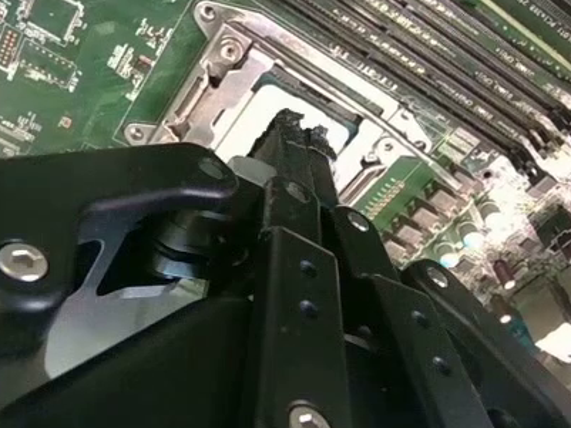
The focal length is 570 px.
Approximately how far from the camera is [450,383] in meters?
0.08

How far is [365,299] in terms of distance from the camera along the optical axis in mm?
101

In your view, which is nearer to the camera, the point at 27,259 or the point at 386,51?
the point at 27,259

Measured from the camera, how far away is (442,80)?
0.663 feet

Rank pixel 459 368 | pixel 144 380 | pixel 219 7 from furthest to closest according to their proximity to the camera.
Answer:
pixel 219 7 > pixel 459 368 > pixel 144 380

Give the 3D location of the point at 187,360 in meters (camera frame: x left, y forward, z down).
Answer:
(0.013, 0.073, 0.019)

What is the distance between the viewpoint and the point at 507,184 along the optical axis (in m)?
0.23

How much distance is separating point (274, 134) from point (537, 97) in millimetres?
108

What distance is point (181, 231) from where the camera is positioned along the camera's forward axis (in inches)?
4.15

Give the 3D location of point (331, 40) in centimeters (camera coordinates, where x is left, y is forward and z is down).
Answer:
(-1.6, 19.2, -6.0)

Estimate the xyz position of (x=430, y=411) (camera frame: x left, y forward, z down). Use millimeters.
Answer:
(-19, 76, 26)

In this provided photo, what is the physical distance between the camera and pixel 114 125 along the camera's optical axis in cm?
21.4

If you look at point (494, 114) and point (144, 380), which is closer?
point (144, 380)

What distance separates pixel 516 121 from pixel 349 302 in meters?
0.14

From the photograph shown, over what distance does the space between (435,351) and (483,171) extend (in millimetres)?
155

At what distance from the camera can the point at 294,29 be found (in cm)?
19.0

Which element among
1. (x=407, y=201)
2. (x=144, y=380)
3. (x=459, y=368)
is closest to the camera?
(x=144, y=380)

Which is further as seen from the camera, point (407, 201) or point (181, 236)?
point (407, 201)

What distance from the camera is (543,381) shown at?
0.329ft

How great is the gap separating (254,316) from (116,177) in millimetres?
33

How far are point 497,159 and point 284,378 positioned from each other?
0.18 metres

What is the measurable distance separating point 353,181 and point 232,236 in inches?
4.68

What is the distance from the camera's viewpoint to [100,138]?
21.7 cm
